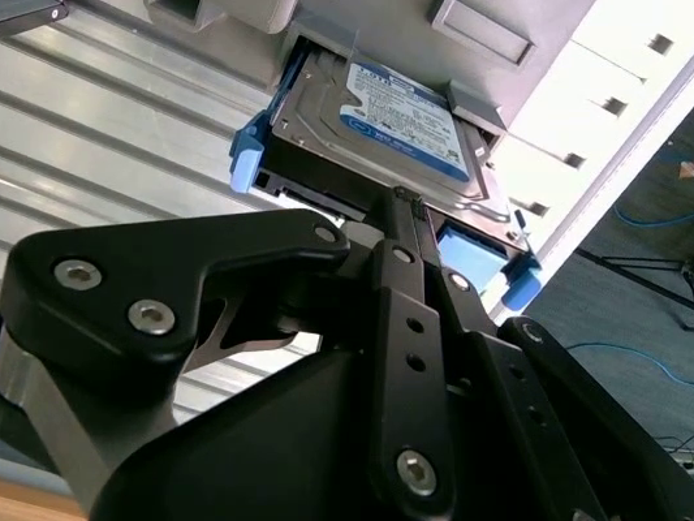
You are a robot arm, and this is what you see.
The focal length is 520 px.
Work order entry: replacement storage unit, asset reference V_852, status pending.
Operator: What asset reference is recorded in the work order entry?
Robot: The recorded asset reference is V_852.
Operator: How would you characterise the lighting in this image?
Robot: Bright, with overexposed areas at the upper right.
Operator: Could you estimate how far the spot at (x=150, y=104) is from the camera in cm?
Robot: 32.1
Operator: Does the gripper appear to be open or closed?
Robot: The gripper appears to be closed or nearly closed, with its fingers converging near the centre.
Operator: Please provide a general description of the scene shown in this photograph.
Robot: A black mechanical gripper with metal screws fills the foreground, reaching towards a hard drive with a white and blue label that sits in a holder with blue tabs. Behind it are a ridged metallic surface and light grey panels. A grey floor with a blue cable is visible at the right.
